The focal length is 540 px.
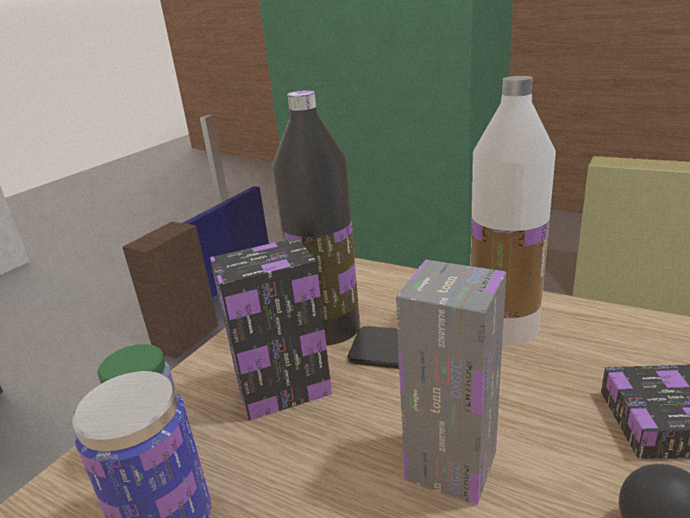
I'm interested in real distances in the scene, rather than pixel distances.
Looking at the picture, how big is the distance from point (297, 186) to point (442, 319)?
271mm

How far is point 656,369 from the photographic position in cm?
55.0

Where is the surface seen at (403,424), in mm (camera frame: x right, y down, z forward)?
(50, 143, 464)

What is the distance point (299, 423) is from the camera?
0.57 meters

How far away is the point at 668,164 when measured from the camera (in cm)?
202.4

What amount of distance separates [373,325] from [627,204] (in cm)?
175.0

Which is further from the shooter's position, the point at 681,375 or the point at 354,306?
the point at 354,306

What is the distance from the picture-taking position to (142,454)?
393 millimetres

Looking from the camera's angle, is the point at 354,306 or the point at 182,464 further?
the point at 354,306

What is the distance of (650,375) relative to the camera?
0.54 m

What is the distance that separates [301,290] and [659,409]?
357 mm

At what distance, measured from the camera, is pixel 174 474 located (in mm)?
419

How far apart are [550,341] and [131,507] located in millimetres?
497

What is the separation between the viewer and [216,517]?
0.48 meters

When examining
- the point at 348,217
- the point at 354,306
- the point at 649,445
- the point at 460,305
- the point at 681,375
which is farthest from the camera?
the point at 354,306

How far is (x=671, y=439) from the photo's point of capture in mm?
481

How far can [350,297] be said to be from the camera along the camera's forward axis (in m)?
0.68

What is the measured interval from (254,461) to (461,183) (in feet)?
4.47

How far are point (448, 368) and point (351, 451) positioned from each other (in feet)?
0.57

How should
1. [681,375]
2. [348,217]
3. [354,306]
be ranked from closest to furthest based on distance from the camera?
[681,375] < [348,217] < [354,306]

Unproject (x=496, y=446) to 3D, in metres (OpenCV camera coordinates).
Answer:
(0.145, 0.179, 0.511)

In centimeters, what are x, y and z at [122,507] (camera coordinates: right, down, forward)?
(-17.0, 19.0, 41.0)

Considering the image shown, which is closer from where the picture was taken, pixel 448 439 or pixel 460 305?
pixel 460 305
